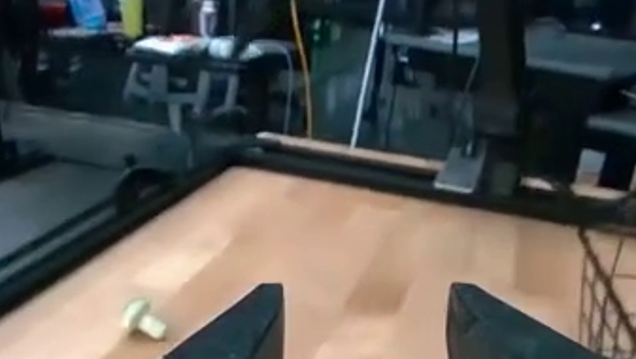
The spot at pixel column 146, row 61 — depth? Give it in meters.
2.36
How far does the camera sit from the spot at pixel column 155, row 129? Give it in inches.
152
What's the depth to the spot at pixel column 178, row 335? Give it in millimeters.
469
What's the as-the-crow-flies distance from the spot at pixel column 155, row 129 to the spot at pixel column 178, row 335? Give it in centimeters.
353
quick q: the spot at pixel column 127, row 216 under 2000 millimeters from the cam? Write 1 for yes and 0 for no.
1
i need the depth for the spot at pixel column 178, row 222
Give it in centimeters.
67
